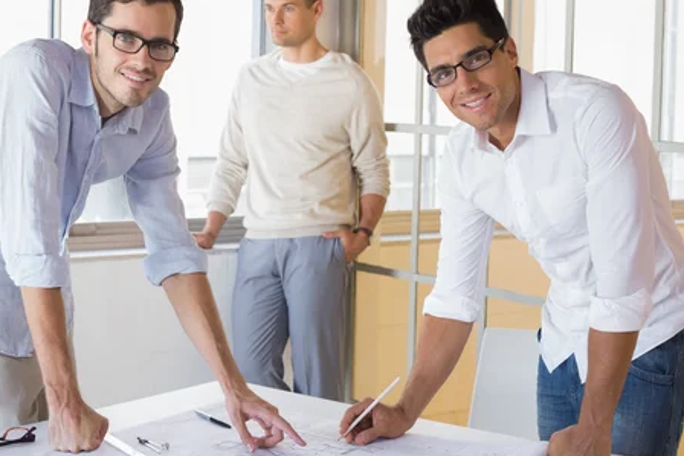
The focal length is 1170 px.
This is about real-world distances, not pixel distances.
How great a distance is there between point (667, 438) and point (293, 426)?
73 centimetres

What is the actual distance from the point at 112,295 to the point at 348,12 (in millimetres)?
1452

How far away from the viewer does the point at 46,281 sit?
78.7 inches

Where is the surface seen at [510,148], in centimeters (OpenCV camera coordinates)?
(33, -16, 230)

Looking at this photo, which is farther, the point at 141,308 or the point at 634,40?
the point at 141,308

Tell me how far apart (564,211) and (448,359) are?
1.22 ft

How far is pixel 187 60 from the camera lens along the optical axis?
4.62 m

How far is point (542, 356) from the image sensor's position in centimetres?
248

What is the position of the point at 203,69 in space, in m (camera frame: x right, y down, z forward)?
(-0.55, -0.63, 4.68)

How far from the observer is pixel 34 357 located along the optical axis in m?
2.36

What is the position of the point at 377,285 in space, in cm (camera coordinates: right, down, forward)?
(14, 23, 458)

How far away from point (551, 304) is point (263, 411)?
68 centimetres

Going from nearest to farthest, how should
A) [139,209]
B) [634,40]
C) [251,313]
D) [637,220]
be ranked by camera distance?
[637,220] → [139,209] → [634,40] → [251,313]

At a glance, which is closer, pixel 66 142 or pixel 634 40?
pixel 66 142

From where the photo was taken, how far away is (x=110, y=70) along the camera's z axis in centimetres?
220

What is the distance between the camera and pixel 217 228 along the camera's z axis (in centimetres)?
433

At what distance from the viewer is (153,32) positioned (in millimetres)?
2173

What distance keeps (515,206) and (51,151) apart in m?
0.90

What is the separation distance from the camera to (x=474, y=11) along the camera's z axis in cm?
222

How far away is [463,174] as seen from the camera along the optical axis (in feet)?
7.79

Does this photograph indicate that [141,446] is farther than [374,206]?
No

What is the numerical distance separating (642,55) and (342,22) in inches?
58.7

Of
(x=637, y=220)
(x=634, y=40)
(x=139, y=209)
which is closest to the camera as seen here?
(x=637, y=220)
